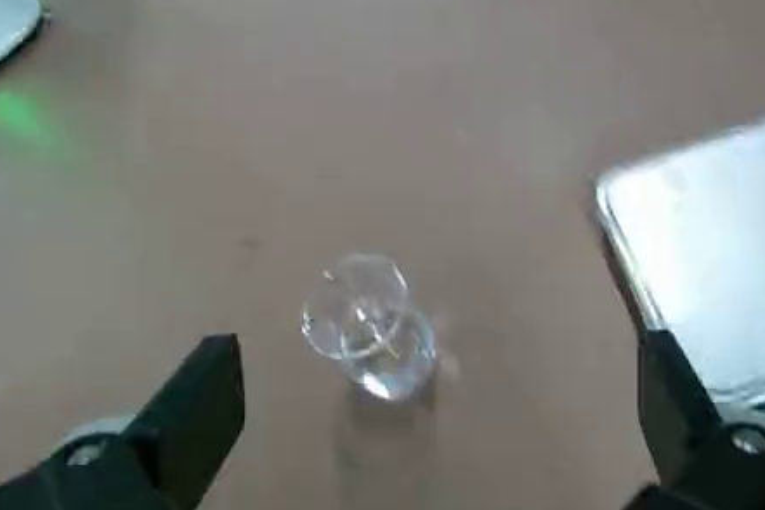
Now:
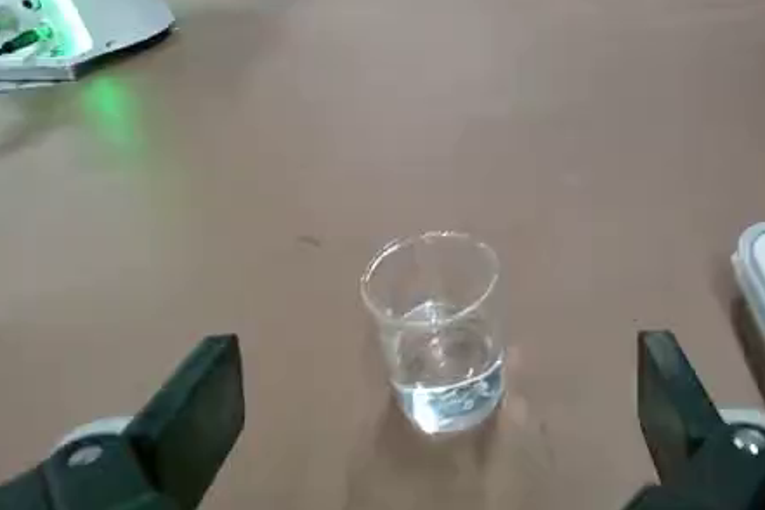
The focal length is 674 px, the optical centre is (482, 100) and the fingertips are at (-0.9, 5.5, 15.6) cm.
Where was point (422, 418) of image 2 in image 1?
[380, 391]
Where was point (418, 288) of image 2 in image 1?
[351, 301]
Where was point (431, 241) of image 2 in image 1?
[351, 264]
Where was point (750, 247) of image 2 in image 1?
[605, 194]
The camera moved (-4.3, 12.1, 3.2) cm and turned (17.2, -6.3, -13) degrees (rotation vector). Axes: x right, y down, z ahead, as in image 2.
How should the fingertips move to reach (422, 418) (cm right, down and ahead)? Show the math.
Same point in image 1: (380, 391)
Lens distortion: small
With the camera's turn undone = (380, 391) rotated by (-17.2, 6.3, 13) degrees = (343, 636)
Parallax in y = 636 − 418 = 218 px
Pixels from centre = 636 − 100 = 536 px
Depth = (focal length × move down − pixels from centre × move ahead) ÷ parallax = (674 × 12.1 − 536 × 3.2) ÷ 218 = (8155.4 − 1715.2) ÷ 218 = 6440.2 ÷ 218 = 29.5 cm
Right of the camera ≈ -2.7 cm
Down from the camera ≈ 14.1 cm
Offset = (right, down, depth) − fingertips = (-2.7, 14.1, 29.5) − (-0.9, 5.5, 15.6) = (-1.8, 8.6, 13.9) cm
Between the fingers? no
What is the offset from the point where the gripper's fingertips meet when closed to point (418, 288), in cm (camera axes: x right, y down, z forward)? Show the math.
Same point in image 1: (351, 301)
Lens distortion: small
With the camera's turn undone = (351, 301) rotated by (-17.2, 6.3, 13) degrees = (342, 509)
Parallax in y = 509 − 288 = 221 px
Pixels from centre = 509 − 100 = 409 px
Depth = (focal length × move down − pixels from centre × move ahead) ÷ parallax = (674 × 12.1 − 409 × 3.2) ÷ 221 = (8155.4 − 1308.8) ÷ 221 = 6846.6 ÷ 221 = 31.0 cm
Right of the camera = (x − centre x) × depth ÷ focal length = (418 − 482) × 31.0 ÷ 674 = -2.9 cm
Down from the camera = (y − centre y) × depth ÷ focal length = (288 − 100) × 31.0 ÷ 674 = 8.6 cm
Offset = (right, down, depth) − fingertips = (-2.9, 8.6, 31.0) − (-0.9, 5.5, 15.6) = (-2.0, 3.1, 15.4) cm
Between the fingers? no
